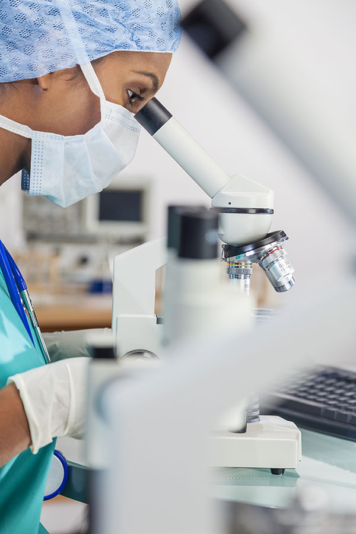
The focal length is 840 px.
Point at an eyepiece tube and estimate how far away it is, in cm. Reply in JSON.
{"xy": [182, 148], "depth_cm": 87.0}
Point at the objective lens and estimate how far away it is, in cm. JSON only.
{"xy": [278, 269], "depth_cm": 82.6}
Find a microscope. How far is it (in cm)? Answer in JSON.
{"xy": [237, 255], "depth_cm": 82.7}
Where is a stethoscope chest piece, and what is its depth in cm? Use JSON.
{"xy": [56, 476], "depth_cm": 87.1}
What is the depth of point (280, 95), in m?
0.485
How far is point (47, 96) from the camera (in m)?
0.831
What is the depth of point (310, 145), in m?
0.491
